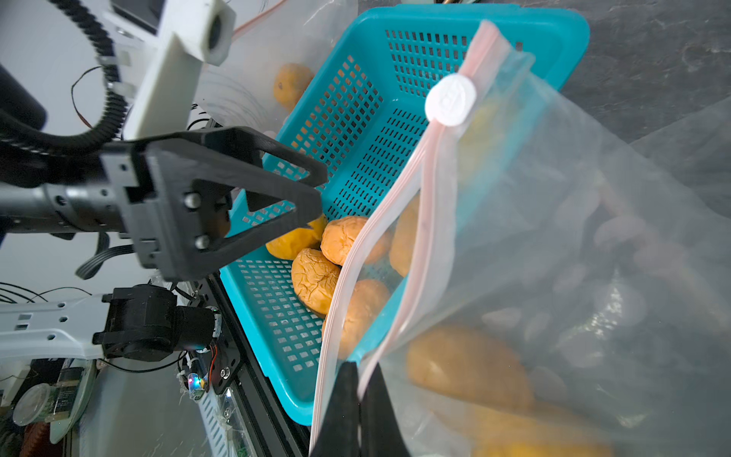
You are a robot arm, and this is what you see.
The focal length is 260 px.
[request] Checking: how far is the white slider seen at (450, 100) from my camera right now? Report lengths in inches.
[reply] Its depth is about 3.4 in.
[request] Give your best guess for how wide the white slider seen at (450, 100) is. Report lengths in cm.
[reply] About 1.5 cm.
